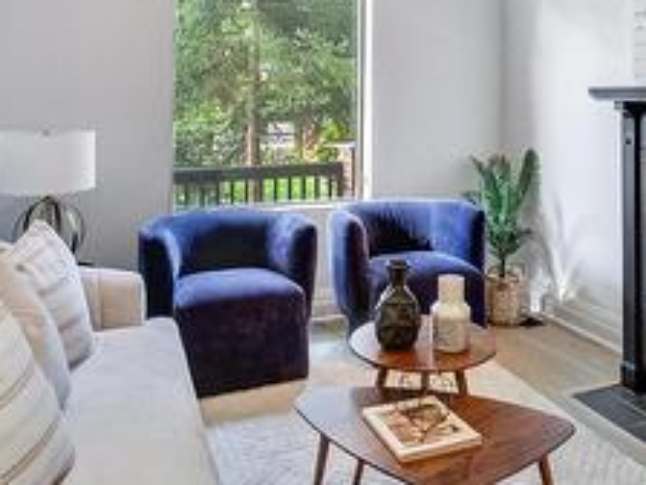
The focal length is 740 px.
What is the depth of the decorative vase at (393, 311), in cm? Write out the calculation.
Opposite edges: (397, 259), (396, 352)
Physical size ≈ 31.2 cm
Size in the image = sqrt((397 - 396)^2 + (352 - 259)^2) = 93 px
Distance = focal length * physical size / size in the image = 740 * 31.2 / 93 = 248.3 cm
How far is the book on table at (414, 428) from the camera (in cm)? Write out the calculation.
Opposite edges: (361, 413), (481, 440)
Physical size ≈ 33.9 cm
Size in the image = sqrt((481 - 361)^2 + (440 - 413)^2) = 123 px
Distance = focal length * physical size / size in the image = 740 * 33.9 / 123 = 204.0 cm
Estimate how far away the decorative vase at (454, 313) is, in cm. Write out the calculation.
Opposite edges: (449, 274), (452, 353)
Physical size ≈ 26.9 cm
Size in the image = sqrt((452 - 449)^2 + (353 - 274)^2) = 79 px
Distance = focal length * physical size / size in the image = 740 * 26.9 / 79 = 252.0 cm
